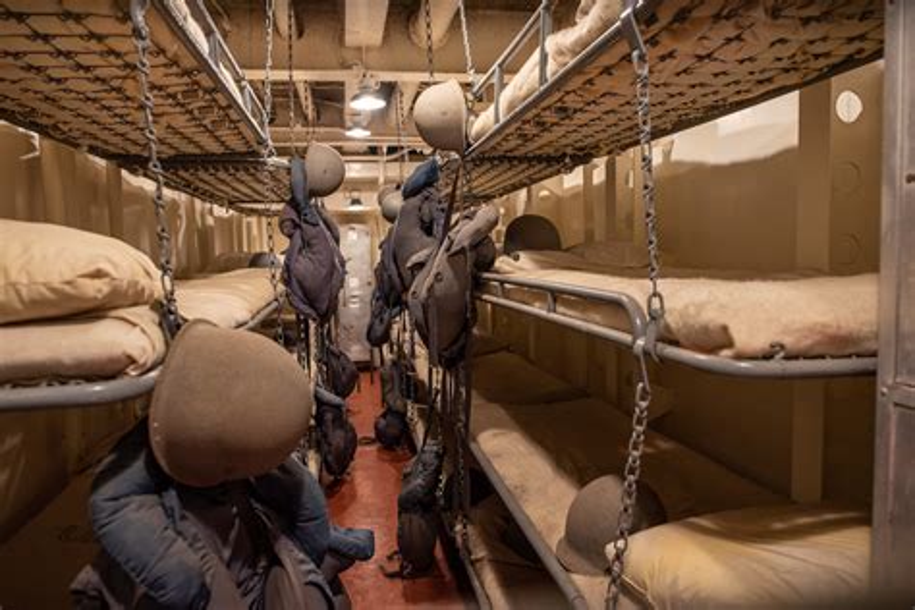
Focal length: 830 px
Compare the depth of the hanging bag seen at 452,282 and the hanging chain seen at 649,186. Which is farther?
the hanging bag
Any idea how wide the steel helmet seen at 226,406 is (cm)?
25.4 cm
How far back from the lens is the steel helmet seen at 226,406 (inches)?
50.8 in
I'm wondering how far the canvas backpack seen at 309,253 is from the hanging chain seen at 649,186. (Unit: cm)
229.5 cm
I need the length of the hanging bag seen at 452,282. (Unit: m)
0.597 m
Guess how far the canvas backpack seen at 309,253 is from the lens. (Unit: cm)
344.0 cm
